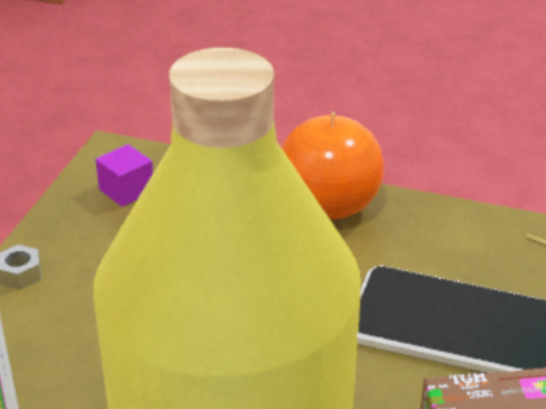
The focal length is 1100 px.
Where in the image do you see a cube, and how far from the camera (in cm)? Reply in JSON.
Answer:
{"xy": [123, 174], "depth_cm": 76.9}

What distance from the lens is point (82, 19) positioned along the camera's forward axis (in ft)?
8.248

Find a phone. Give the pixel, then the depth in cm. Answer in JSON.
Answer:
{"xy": [469, 324], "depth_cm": 67.4}

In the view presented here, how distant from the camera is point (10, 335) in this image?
2.233 ft

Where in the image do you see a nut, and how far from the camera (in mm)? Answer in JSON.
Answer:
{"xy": [19, 267], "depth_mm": 711}

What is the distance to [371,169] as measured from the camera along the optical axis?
2.424 ft

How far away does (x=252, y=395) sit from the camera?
0.339 metres

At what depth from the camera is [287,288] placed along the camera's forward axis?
33.3cm

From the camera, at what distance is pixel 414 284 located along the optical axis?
2.312 ft

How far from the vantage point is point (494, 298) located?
694mm

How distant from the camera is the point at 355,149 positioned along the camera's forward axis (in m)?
0.733
